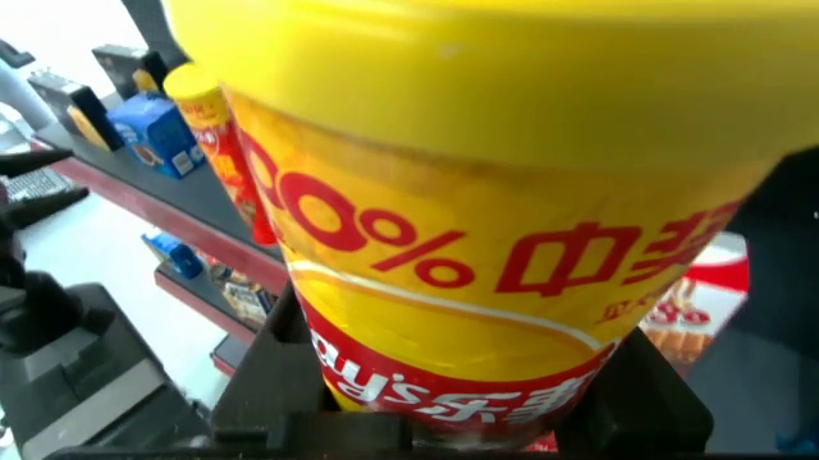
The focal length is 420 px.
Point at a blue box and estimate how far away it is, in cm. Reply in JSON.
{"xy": [146, 120], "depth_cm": 58.7}
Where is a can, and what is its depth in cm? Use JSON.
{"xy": [192, 87], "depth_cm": 36.9}
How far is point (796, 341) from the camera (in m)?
0.340
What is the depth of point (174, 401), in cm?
49.0
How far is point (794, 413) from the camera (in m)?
0.307
